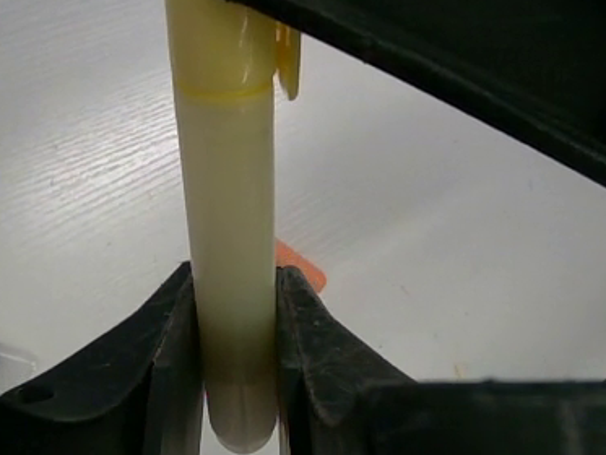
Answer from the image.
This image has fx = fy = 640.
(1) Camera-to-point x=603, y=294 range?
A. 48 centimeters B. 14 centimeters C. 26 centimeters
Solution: A
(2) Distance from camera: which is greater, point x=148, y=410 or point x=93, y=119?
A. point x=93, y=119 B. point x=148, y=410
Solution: A
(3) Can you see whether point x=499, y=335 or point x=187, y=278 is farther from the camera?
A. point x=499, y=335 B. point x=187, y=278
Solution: A
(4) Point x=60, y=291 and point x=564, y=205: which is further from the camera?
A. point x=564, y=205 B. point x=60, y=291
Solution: A
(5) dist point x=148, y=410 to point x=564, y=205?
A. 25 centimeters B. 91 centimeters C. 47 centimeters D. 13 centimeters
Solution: C
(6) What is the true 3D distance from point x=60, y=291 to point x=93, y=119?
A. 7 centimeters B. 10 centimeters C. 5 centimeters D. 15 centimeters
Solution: B
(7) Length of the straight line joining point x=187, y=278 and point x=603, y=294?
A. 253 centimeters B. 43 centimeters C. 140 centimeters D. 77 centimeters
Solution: B
